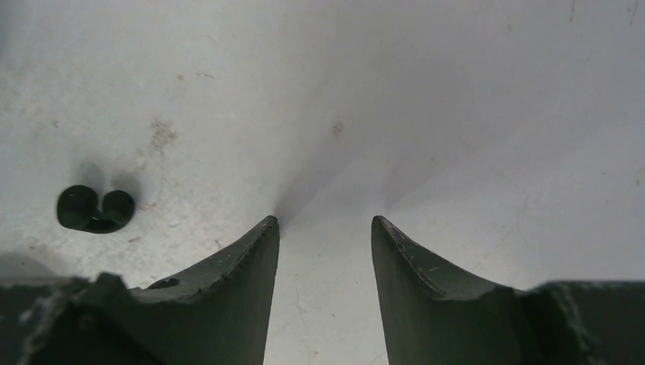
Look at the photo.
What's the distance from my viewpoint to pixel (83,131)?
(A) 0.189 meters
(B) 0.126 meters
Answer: B
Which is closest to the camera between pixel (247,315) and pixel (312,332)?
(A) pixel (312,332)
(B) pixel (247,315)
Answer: B
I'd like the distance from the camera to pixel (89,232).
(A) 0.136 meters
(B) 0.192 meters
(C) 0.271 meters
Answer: A
